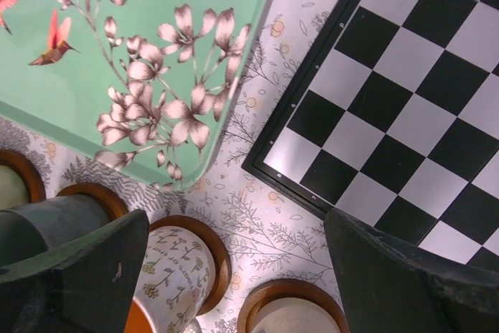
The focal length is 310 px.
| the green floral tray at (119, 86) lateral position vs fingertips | 12 centimetres left |
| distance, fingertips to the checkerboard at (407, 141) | 17 centimetres |
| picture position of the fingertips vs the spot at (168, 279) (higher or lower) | higher |
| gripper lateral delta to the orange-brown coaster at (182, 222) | 6 centimetres left |
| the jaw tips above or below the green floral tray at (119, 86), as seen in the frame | below |
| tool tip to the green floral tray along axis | 19 centimetres |
